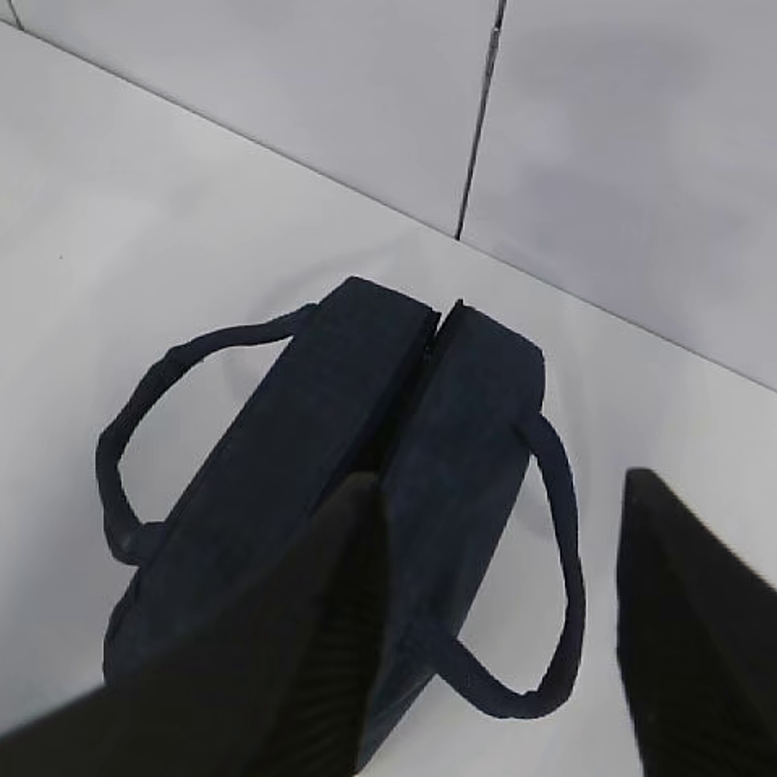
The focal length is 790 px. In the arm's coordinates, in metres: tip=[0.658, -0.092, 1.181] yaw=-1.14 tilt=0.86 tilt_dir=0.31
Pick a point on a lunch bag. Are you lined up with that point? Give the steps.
Lunch bag: at (441, 429)
Going straight down, the gripper lands at: (406, 655)
Offset right in the image ≈ 0.011 m
Offset up in the image ≈ 0.098 m
Image right, in the arm's axes = (cos(yaw), sin(yaw)) = (cos(-1.14), sin(-1.14)) = (0.418, -0.909)
Image up, in the arm's axes = (-sin(yaw), cos(yaw)) = (0.909, 0.418)
Move = offset right · image right + offset up · image up = 0.011 · (0.418, -0.909) + 0.098 · (0.909, 0.418) = (0.094, 0.031) m
New position = tip + move = (0.658, -0.092) + (0.094, 0.031) = (0.752, -0.061) m
Distance to move = √(0.094² + 0.031²) = 0.099 m
Lined up (within 0.02 m)? 0.099 ≥ 0.02, so no
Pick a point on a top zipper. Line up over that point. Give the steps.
Top zipper: at (426, 361)
Going straight down, the gripper lands at: (406, 655)
Offset right in the image ≈ 0.004 m
Offset up in the image ≈ 0.139 m
Image right, in the arm's axes = (cos(yaw), sin(yaw)) = (cos(-1.14), sin(-1.14)) = (0.418, -0.909)
Image up, in the arm's axes = (-sin(yaw), cos(yaw)) = (0.909, 0.418)
Move = offset right · image right + offset up · image up = 0.004 · (0.418, -0.909) + 0.139 · (0.909, 0.418) = (0.128, 0.054) m
New position = tip + move = (0.658, -0.092) + (0.128, 0.054) = (0.786, -0.038) m
Distance to move = √(0.128² + 0.054²) = 0.139 m
Lined up already (within 0.02 m)? 0.139 ≥ 0.02, so no
